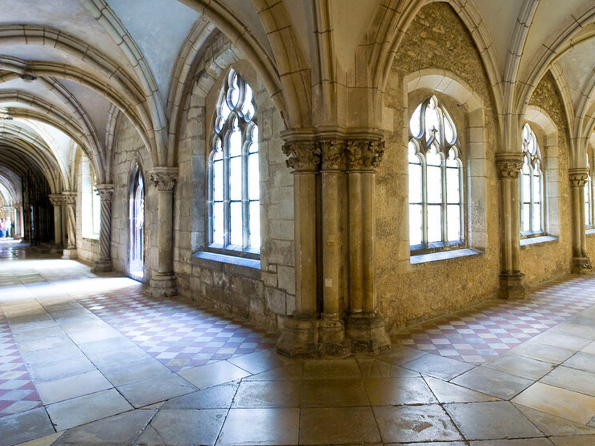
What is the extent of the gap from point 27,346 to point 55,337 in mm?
371

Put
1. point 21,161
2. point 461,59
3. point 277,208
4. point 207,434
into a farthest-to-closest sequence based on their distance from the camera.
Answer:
point 21,161 → point 461,59 → point 277,208 → point 207,434

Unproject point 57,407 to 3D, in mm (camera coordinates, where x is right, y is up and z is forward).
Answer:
(-1667, -1289, 3128)

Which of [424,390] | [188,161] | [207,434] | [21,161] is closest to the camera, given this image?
[207,434]

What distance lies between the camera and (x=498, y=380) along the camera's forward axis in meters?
3.39

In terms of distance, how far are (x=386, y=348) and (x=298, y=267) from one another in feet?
3.81

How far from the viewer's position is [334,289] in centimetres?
422

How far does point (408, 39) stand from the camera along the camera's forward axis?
526 cm

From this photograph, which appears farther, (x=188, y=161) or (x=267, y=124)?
(x=188, y=161)

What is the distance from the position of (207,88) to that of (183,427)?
5400 mm

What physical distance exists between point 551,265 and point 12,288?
414 inches

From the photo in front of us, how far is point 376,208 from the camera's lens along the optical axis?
4.73 m

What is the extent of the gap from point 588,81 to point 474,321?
6.80 meters

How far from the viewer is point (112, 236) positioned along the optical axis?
1116 centimetres

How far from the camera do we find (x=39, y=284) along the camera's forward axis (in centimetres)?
923

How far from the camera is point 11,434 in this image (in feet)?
9.02

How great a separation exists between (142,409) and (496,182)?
583cm

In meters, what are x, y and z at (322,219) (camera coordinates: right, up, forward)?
(0.25, 0.03, 4.27)

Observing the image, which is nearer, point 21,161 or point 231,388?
point 231,388

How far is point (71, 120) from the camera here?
11.5 metres

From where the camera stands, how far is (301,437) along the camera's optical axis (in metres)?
2.59

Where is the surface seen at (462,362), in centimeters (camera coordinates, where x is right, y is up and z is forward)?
(147, -123, 385)

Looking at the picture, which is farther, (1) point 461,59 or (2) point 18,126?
(2) point 18,126
